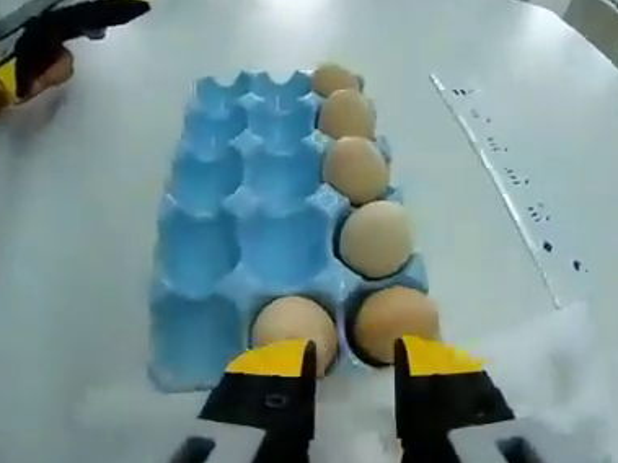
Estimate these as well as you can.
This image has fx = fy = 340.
the spot at (204,204) camera depth (centimeters):
19.9
camera-to-spot at (357,423) distance (centimeters):
13.7
distant one of the spot at (227,405), the spot at (126,367):
spot at (126,367)
camera distance difference the spot at (511,121) vs the spot at (199,227) (centimeters):
12.2
Euclidean distance the spot at (357,423) to the spot at (511,121) (centimeters):
33.3
